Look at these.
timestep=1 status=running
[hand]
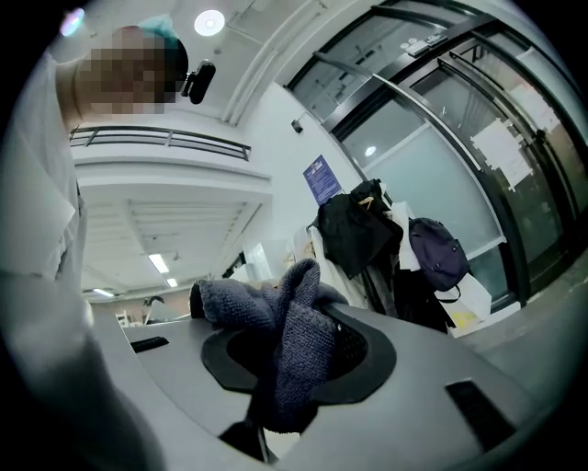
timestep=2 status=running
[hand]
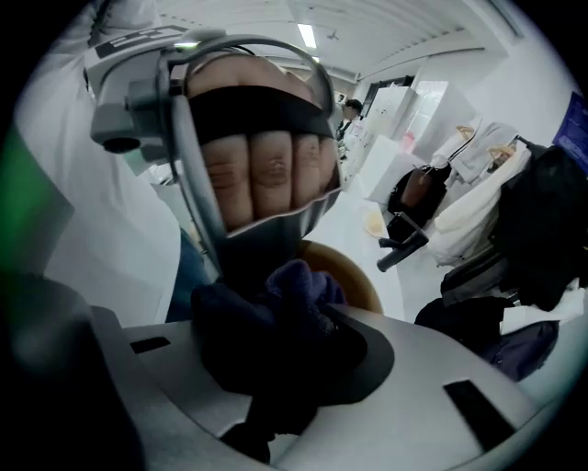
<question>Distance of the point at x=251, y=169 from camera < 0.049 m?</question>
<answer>No.</answer>
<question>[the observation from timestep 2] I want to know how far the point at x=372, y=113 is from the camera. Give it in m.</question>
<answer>1.4 m.</answer>
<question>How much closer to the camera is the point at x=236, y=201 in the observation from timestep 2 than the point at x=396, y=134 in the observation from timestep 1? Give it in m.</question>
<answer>1.0 m.</answer>
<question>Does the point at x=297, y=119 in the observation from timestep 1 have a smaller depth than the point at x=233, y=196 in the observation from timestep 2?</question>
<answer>No.</answer>
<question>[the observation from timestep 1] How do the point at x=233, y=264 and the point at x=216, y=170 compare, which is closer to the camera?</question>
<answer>The point at x=216, y=170.</answer>
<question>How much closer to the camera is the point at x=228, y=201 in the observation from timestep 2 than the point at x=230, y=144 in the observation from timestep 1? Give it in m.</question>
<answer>2.1 m.</answer>
